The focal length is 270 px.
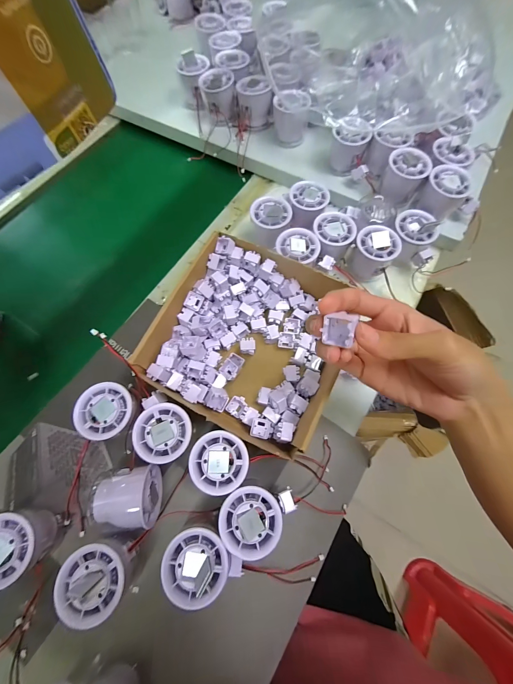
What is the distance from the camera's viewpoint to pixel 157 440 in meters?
0.273

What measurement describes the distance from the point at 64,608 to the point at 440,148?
674mm

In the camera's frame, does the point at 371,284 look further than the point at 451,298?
No

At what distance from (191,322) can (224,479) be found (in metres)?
0.179

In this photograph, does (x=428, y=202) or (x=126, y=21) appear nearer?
(x=428, y=202)

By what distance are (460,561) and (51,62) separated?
165.9 cm

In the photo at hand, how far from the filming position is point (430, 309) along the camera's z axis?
2.363 ft

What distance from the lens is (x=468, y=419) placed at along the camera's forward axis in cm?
20.1

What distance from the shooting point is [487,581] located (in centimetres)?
98.8

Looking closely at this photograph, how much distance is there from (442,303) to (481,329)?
0.349 feet

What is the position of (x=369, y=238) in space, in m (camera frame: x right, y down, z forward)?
(0.150, -0.137, 0.355)

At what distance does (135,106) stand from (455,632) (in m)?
1.537

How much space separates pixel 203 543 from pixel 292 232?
1.202 feet

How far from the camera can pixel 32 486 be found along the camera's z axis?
0.303m

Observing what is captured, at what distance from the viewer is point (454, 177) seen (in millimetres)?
357

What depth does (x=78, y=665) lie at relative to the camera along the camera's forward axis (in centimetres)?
25.3

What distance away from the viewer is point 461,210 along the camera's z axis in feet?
1.270

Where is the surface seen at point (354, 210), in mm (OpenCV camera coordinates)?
(143, -191, 388)

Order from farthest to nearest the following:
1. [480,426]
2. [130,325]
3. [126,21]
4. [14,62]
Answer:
[126,21] → [130,325] → [480,426] → [14,62]

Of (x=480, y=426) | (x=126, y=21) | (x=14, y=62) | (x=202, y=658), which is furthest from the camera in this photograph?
(x=126, y=21)

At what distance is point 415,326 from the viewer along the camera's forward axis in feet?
0.643

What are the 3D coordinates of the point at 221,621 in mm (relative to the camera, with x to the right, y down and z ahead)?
(-35, 285, 273)

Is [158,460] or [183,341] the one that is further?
[183,341]
